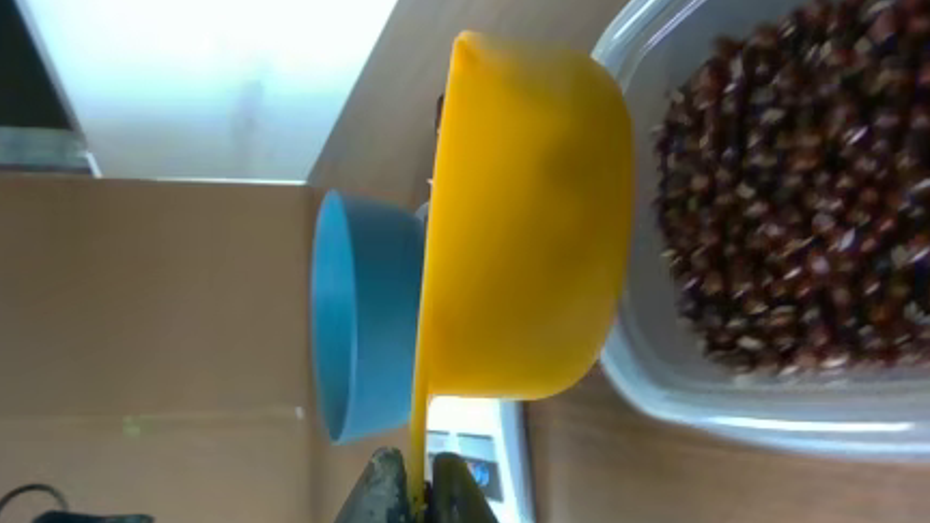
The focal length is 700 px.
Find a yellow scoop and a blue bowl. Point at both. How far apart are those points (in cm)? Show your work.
Yellow scoop: pixel (526, 255), depth ≈ 10.4 cm
Blue bowl: pixel (369, 239), depth ≈ 41.4 cm
Offset across the image ≈ 4.9 cm
Depth offset = 41.4 - 10.4 = 31.0 cm
Distance = √(offset across the image² + depth offset²) = √(4.9² + 31.0²) = 31.4 cm
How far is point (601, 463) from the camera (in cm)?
33.9
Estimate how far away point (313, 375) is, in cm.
122.4
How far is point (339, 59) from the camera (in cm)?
85.1
